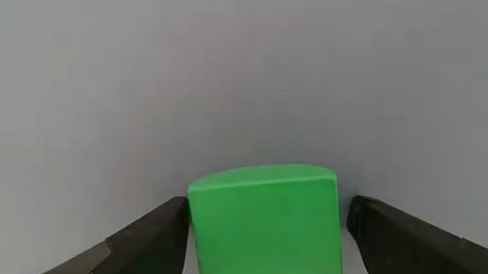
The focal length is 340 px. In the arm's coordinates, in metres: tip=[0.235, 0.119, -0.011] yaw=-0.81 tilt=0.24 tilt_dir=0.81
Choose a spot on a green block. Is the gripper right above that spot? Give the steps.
Green block: at (264, 208)
Where the gripper would land: (271, 214)
Offset right in the image ≈ -0.004 m
Offset up in the image ≈ 0.008 m
Image right, in the arm's axes = (cos(yaw), sin(yaw)) = (cos(-0.81), sin(-0.81)) = (0.689, -0.724)
Image up, in the arm's axes = (-sin(yaw), cos(yaw)) = (0.724, 0.689)
Move = offset right × image right + offset up × image up = -0.004 × (0.689, -0.724) + 0.008 × (0.724, 0.689) = (0.003, 0.008) m
Goal = tip + move = (0.235, 0.119) + (0.003, 0.008) = (0.238, 0.127) m
Length of the move = √(0.003² + 0.008²) = 0.009 m
Lined up (within 0.02 m)? 0.009 < 0.02, so yes
